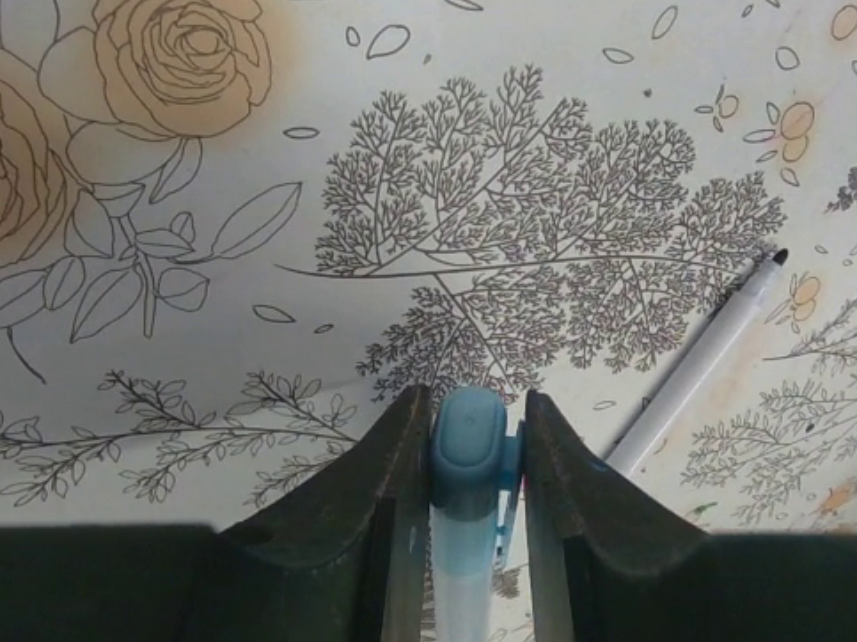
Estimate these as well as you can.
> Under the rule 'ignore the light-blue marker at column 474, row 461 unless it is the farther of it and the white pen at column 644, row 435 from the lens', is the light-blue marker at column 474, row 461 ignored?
Yes.
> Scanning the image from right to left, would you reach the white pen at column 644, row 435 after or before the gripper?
Before.
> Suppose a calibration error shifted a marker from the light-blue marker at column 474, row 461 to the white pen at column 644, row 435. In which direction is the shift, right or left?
Right.
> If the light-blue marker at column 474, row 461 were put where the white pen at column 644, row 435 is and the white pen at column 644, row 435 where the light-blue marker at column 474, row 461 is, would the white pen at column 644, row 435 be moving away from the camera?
No.
